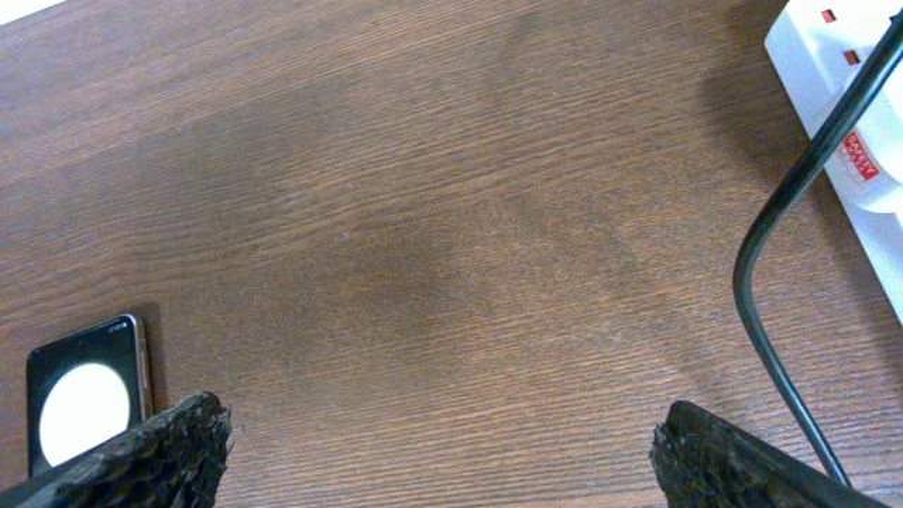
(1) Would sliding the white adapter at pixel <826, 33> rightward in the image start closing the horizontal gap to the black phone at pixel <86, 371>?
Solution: no
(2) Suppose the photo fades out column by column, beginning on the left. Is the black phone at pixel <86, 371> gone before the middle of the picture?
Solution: yes
